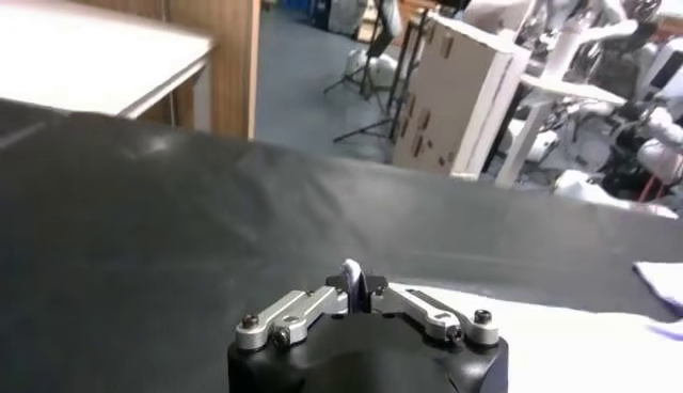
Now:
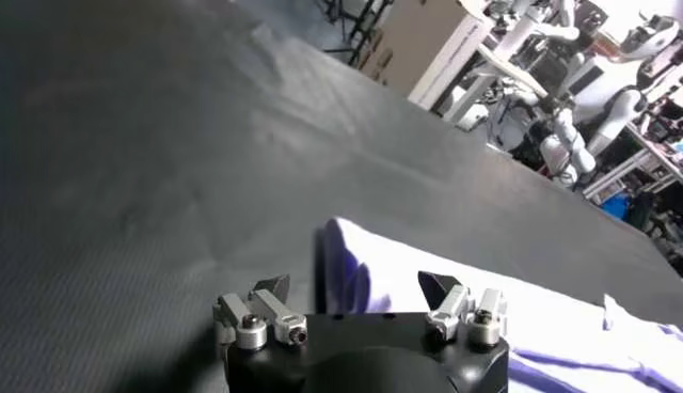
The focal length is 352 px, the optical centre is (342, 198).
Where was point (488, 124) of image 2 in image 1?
[561, 147]
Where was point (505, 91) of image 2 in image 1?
[569, 110]
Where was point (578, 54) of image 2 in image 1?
[647, 46]
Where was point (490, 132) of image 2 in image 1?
[567, 155]
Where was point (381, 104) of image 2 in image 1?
[412, 196]
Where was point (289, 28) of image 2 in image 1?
[328, 117]
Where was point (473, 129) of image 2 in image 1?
[545, 158]
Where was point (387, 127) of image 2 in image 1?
[425, 227]
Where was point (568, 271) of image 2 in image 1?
out of view
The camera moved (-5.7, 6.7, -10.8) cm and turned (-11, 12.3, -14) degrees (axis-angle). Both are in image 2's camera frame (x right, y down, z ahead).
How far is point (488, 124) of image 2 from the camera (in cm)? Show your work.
In image 1: (561, 147)
Lens distortion: small
Corrected for the turn = (561, 147) rotated by (11, -12.3, 14) degrees = (486, 128)
Parallax in y = 128 − 124 = 4 px, too small to triangulate
Depth ≈ 347.3 cm
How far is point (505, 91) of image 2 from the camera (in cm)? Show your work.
In image 1: (569, 110)
Lens distortion: small
Corrected for the turn = (569, 110) rotated by (11, -12.3, 14) degrees = (503, 96)
Parallax in y = 96 − 91 = 5 px, too small to triangulate
Depth ≈ 214.7 cm
